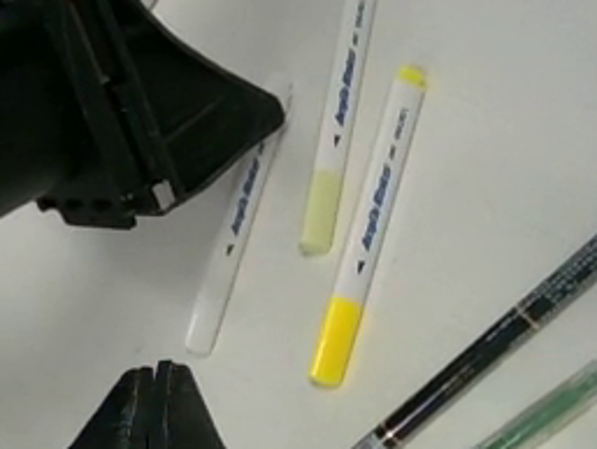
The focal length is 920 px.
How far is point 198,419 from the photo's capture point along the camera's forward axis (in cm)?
11.6

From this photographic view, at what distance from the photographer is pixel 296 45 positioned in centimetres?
40.1

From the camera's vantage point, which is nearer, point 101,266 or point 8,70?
point 8,70

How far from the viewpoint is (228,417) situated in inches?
13.61

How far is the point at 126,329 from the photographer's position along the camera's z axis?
396 millimetres

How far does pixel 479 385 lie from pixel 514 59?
0.116m

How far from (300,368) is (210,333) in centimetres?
4.8

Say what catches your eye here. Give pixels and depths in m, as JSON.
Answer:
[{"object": "dark pen", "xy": [488, 352], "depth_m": 0.293}]

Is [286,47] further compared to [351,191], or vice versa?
[286,47]

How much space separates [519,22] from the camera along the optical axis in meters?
0.339

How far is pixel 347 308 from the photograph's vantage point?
33.0cm

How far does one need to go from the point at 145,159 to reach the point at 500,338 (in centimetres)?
12.7

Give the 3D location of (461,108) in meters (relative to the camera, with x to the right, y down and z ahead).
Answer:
(0.057, -0.041, 0.339)

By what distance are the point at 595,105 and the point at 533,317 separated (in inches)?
2.88

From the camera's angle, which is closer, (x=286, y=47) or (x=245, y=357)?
(x=245, y=357)

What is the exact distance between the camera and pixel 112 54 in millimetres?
296

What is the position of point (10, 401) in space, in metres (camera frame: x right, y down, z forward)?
(-0.138, 0.084, 0.424)

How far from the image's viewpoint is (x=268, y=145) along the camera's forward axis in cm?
38.8
